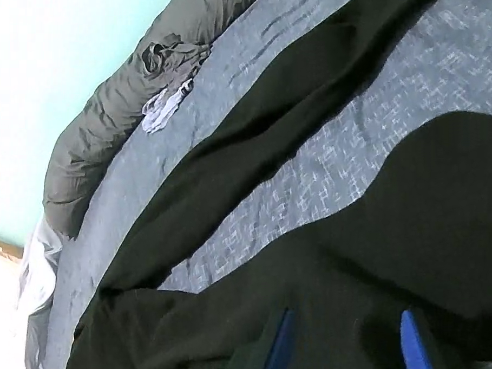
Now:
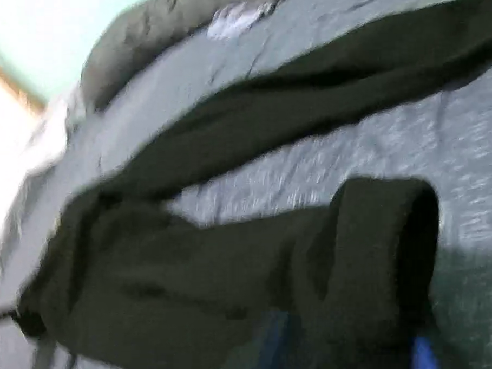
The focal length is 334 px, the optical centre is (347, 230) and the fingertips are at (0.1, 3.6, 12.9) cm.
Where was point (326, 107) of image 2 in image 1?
[263, 152]
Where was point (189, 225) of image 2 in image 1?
[189, 295]
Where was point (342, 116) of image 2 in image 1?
[280, 153]
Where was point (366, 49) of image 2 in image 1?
[279, 87]
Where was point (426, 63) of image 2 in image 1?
[334, 77]
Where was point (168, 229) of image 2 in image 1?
[173, 309]
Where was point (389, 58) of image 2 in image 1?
[302, 87]
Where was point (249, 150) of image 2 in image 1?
[213, 215]
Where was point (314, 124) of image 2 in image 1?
[260, 170]
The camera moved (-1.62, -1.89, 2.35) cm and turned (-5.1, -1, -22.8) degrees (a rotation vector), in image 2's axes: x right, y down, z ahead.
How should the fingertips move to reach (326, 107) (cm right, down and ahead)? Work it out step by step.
In image 1: (263, 152)
Lens distortion: too large to triangulate
Depth by eye ≈ 30.1 cm
Right of the camera ≈ -2.0 cm
Down from the camera ≈ -11.7 cm
Offset = (right, down, depth) - fingertips = (-2.0, -11.7, 30.1) - (0.1, 3.6, 12.9) = (-2.1, -15.3, 17.2) cm
Would closing now pinch that exact spot? no
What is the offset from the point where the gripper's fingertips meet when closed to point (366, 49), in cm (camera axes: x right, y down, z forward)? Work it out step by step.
In image 1: (279, 87)
Lens distortion: too large to triangulate
Depth by eye ≈ 29.1 cm
Right of the camera ≈ 1.8 cm
Down from the camera ≈ -17.6 cm
Offset = (right, down, depth) - fingertips = (1.8, -17.6, 29.1) - (0.1, 3.6, 12.9) = (1.7, -21.2, 16.2) cm
Would closing now pinch that exact spot? no
